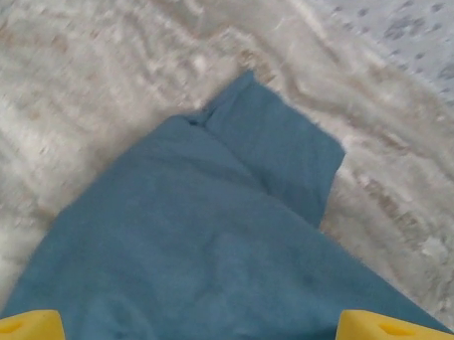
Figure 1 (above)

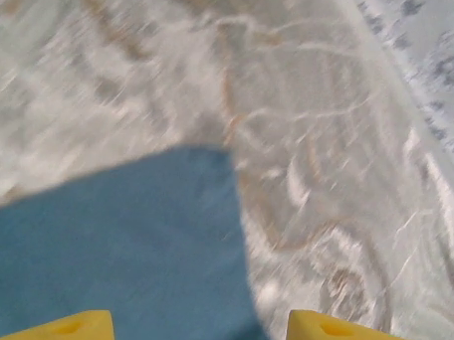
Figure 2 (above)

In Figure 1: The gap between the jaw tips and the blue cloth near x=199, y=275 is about 0.18 m.
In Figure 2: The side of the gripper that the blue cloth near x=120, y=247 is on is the left.
